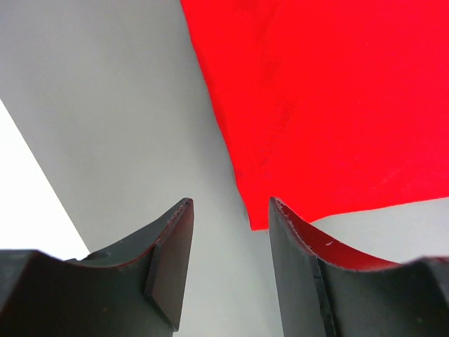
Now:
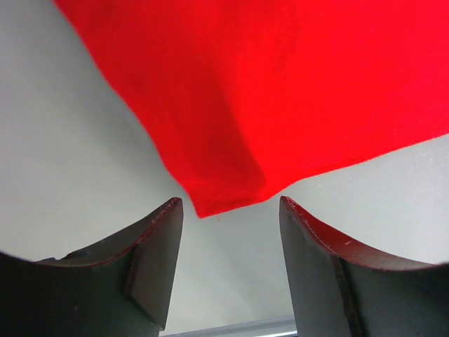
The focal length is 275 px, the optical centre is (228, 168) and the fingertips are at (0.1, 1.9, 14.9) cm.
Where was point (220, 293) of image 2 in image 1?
[247, 313]
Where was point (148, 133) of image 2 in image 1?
[229, 154]
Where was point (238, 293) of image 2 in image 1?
[263, 317]
